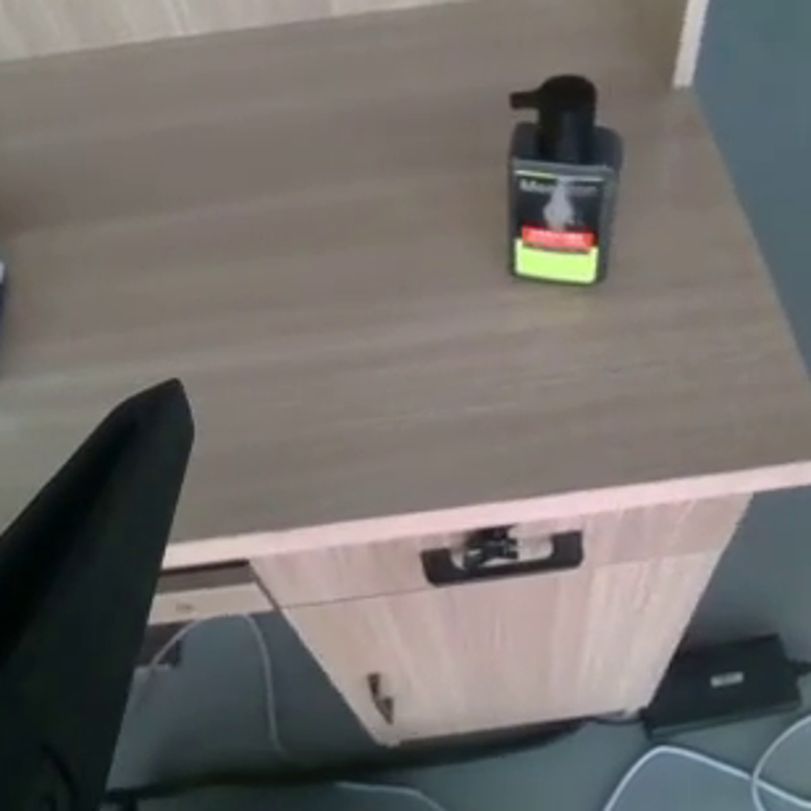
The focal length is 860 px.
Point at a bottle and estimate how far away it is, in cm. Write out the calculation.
Position in the image: (568, 150)
Edges: (510, 181), (618, 181)
Size in pixels = 618 - 510 = 108 px
Actual size ≈ 6.1 cm
Distance = focal length * actual size / size in pixels = 860 * 6.1 / 108 = 48.6 cm
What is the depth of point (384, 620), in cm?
66.9
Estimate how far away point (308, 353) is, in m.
0.546
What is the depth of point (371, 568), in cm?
57.9
